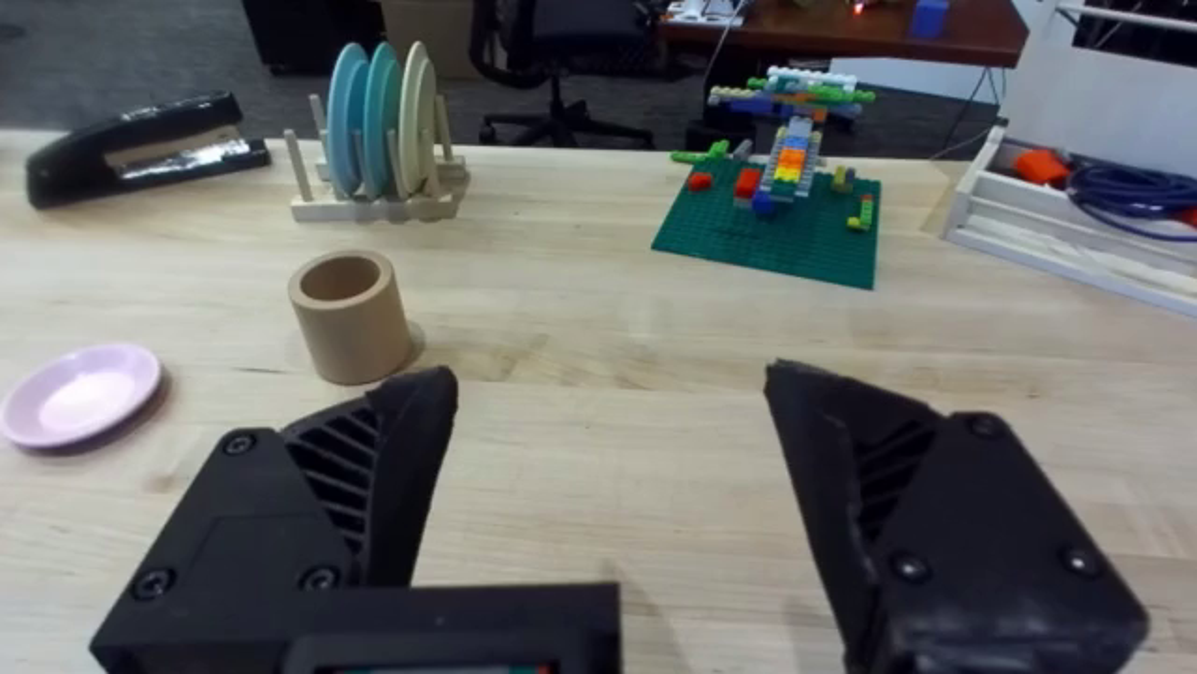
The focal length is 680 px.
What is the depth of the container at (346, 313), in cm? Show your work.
Physical span: about 5.6 cm
Opposite edges: (303, 334), (400, 300)
Span in pixels = sqrt((400 - 303)^2 + (334 - 300)^2) = 103 px
Distance = focal length * physical span / span in pixels = 680 * 5.6 / 103 = 37.0 cm
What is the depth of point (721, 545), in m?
0.32
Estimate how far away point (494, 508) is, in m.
0.34
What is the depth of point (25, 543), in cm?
32.3
